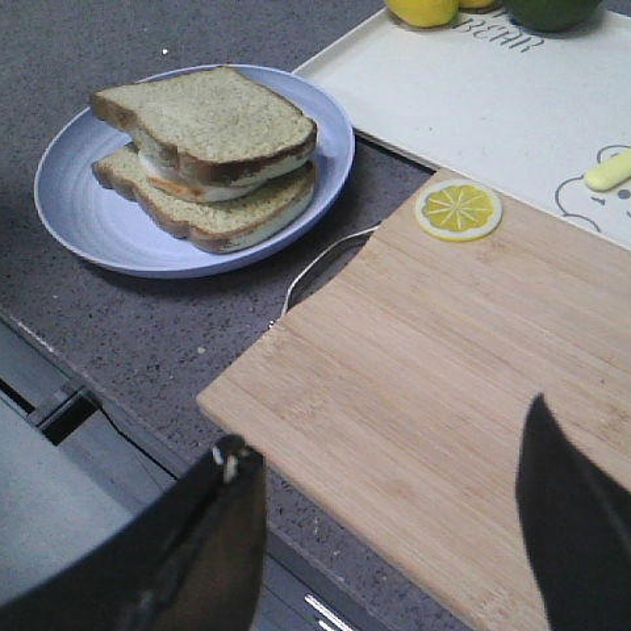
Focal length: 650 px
**Figure out the three-component gripper-frame offset to the sandwich near (214, 163).
[A] 103 mm right; 9 mm up; 308 mm forward
[B] 103 mm left; 9 mm up; 308 mm forward**
[B] 103 mm left; 9 mm up; 308 mm forward

**Which is closer to the gripper's fingertips, the pale blue plate near (101, 226) or the bread near (217, 226)?
[A] the pale blue plate
[B] the bread**
[B] the bread

